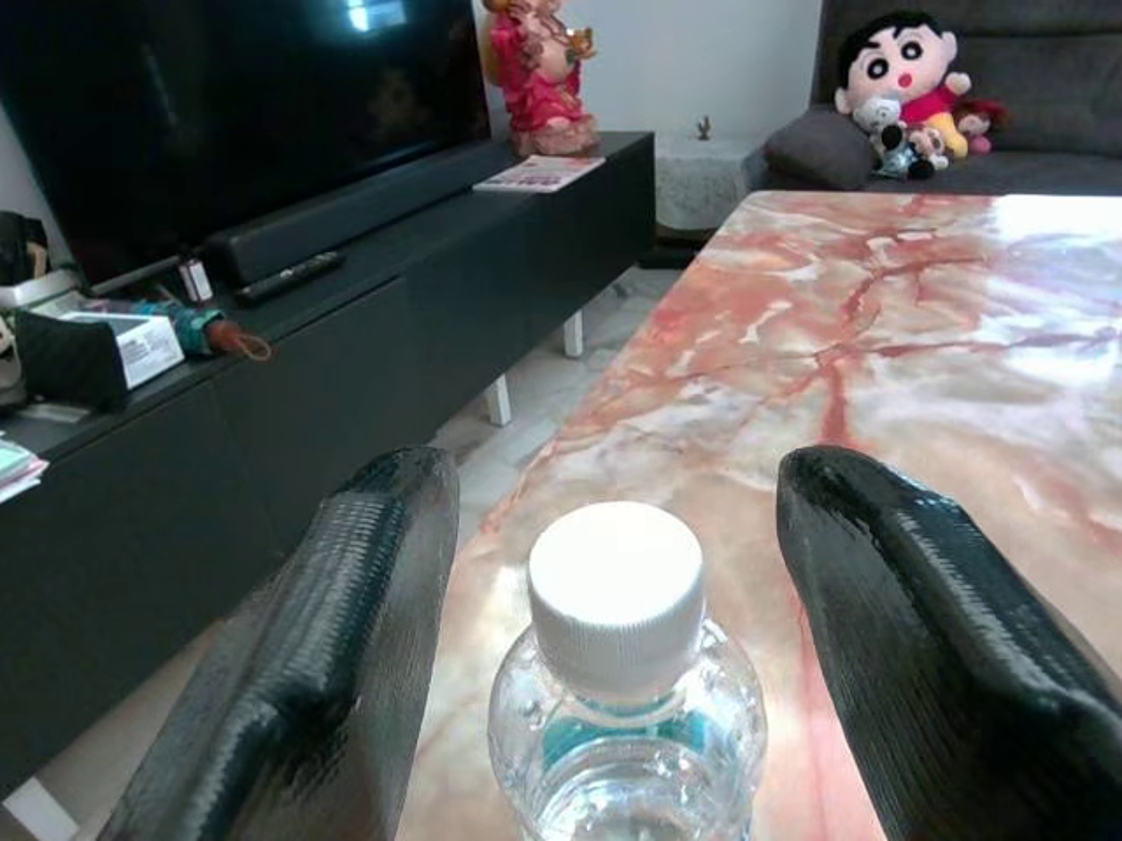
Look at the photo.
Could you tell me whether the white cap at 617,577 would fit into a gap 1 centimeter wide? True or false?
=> False.
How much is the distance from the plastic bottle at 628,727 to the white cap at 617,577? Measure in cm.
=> Straight line: 3.0 centimeters.
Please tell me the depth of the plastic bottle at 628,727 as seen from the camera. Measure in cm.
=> 11.8 centimeters from the camera.
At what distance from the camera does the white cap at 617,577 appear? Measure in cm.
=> Approximately 10.7 centimeters.
